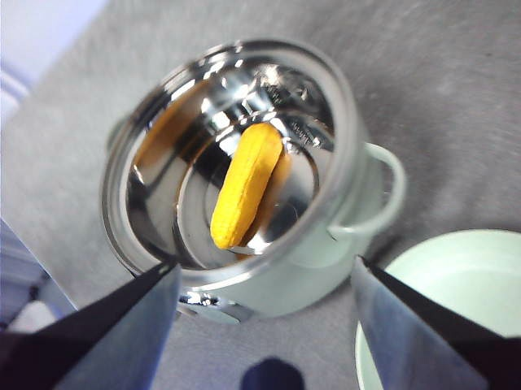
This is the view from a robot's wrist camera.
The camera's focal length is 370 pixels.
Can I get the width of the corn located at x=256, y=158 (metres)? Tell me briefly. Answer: The real width of the corn located at x=256, y=158 is roughly 0.040 meters.
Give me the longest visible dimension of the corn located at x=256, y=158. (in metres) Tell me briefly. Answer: The maximum extent of the corn located at x=256, y=158 is roughly 0.135 meters.
